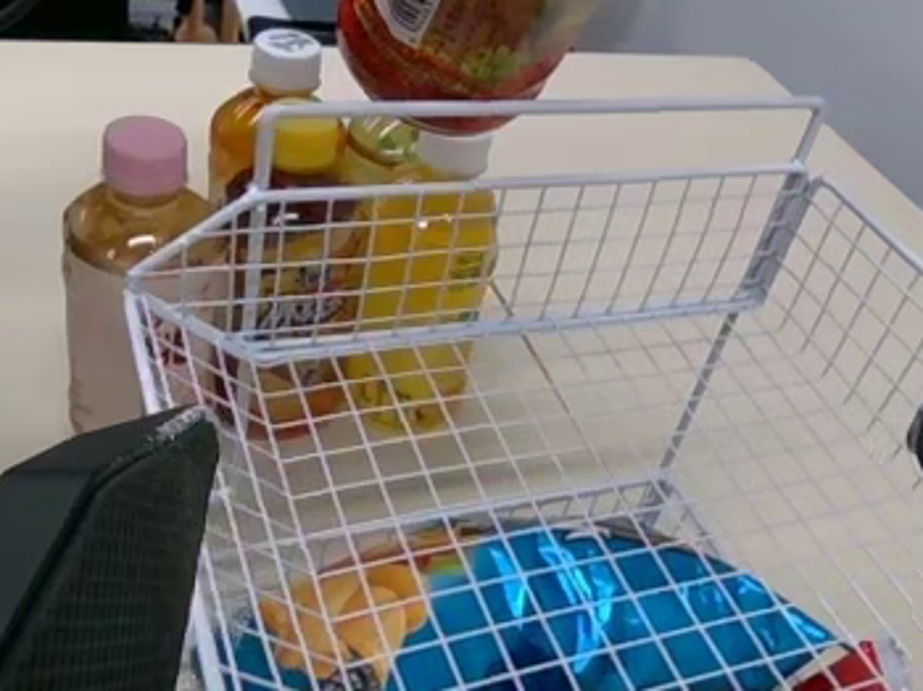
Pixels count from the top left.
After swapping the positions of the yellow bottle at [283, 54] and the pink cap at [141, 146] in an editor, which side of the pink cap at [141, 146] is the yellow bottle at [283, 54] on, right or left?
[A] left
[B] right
[A] left

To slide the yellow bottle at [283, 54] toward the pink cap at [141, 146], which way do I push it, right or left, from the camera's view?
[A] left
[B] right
[A] left

